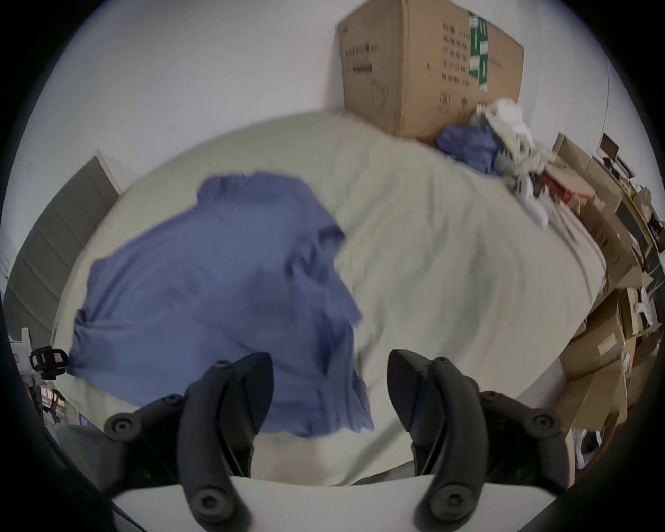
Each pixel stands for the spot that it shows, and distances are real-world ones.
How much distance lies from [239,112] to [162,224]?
0.811 metres

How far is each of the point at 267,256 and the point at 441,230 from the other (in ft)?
0.783

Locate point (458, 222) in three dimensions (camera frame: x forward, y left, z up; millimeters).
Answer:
(257, -193, 68)

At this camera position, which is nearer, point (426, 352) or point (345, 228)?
point (426, 352)

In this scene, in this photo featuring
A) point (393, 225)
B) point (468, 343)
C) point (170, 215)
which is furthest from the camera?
point (170, 215)

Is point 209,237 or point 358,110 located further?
point 358,110

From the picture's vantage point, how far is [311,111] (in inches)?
30.39

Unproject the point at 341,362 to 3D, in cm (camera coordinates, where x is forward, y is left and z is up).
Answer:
(16.2, -0.8, -8.5)

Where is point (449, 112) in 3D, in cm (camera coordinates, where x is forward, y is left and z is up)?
(40.0, -34.9, 46.3)

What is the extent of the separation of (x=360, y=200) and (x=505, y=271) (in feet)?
0.786

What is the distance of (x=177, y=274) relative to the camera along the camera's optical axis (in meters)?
0.228

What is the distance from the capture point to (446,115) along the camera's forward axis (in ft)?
1.345

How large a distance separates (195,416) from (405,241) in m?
0.255

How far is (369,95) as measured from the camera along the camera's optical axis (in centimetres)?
53.1

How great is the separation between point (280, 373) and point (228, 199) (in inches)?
11.53

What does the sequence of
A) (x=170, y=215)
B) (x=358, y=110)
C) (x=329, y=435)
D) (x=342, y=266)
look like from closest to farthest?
(x=329, y=435) → (x=342, y=266) → (x=170, y=215) → (x=358, y=110)

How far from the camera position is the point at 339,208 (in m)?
0.283

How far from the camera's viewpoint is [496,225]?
0.821 ft

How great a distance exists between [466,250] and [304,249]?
8.43 inches

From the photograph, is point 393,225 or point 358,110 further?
point 358,110

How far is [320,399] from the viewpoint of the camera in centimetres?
14.8

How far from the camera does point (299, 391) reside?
15.2cm

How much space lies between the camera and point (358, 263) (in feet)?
0.743
